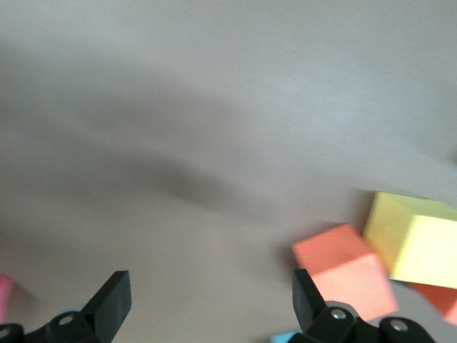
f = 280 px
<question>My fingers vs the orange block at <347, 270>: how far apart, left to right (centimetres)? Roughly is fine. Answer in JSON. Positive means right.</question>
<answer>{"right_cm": 11}</answer>
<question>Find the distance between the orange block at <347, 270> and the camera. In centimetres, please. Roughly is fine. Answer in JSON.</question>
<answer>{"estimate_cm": 23}</answer>
